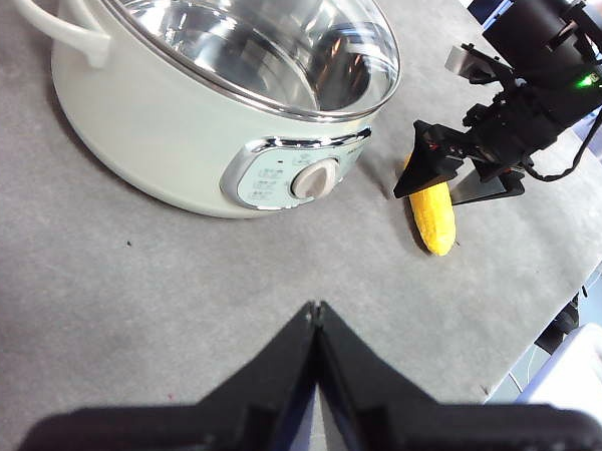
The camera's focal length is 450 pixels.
From the lens, the corn at <430, 214> is about 0.466 meters away.
From the lens, the lid at <269, 44> is about 0.445 meters away.
From the lens, the pot at <159, 124> is about 0.285 meters away.
